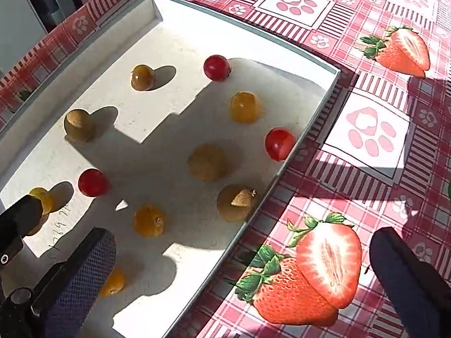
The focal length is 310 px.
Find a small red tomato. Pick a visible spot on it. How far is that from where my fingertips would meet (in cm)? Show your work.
Where the fingertips would meet: pixel (243, 227), depth ≈ 12.9 cm
Small red tomato: pixel (280, 140), depth ≈ 21.1 cm
Ahead = object depth − fingertip depth = 21.1 − 12.9 = 8.2 cm
Right of the fingertips ≈ 2.6 cm
Down from the fingertips ≈ -3.9 cm
Straight-line distance = √(ahead² + right² + down²) = √(8.2² + 2.6² + (-3.9)²) = 9.4 cm
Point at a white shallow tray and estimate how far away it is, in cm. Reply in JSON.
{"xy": [149, 133], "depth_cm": 23.2}
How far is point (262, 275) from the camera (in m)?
0.185
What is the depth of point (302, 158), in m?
0.226
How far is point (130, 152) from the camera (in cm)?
22.3
